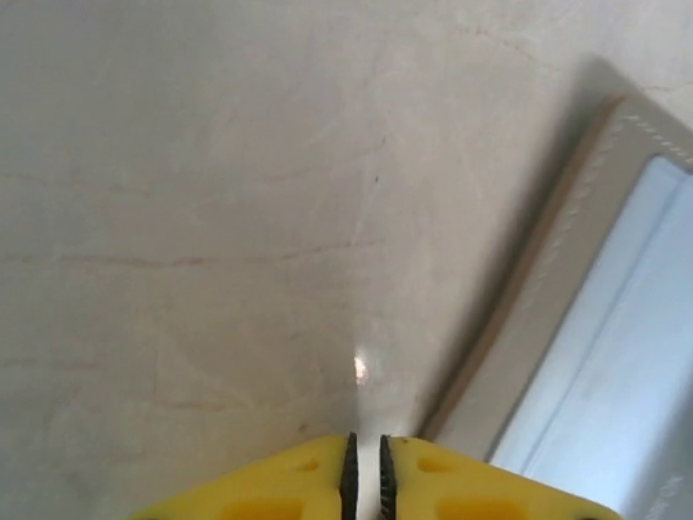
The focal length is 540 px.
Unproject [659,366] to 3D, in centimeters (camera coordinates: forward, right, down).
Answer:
(11.3, 6.7, 2.3)

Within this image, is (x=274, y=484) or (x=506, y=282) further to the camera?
(x=506, y=282)

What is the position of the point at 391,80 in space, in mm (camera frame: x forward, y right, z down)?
(76, 6, -25)

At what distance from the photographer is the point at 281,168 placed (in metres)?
0.074

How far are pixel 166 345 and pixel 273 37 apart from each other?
0.143ft

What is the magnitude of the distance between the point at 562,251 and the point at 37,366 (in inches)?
3.32

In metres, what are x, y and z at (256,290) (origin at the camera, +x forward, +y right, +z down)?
(0.079, -0.013, 0.004)

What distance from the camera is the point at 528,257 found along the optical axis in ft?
0.318

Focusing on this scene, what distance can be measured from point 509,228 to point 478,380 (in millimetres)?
28

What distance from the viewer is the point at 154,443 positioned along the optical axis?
0.081m

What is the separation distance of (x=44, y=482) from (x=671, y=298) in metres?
0.116

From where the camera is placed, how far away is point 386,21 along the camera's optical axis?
7.2cm

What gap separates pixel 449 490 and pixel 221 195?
49 millimetres

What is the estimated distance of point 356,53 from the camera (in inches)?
2.85

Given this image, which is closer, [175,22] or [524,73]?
[175,22]

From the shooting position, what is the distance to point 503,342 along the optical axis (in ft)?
0.321

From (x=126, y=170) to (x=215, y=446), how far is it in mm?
45

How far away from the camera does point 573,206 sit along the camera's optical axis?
94 millimetres

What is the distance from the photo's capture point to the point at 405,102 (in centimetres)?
7.8

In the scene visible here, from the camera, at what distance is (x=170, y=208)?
0.230 ft
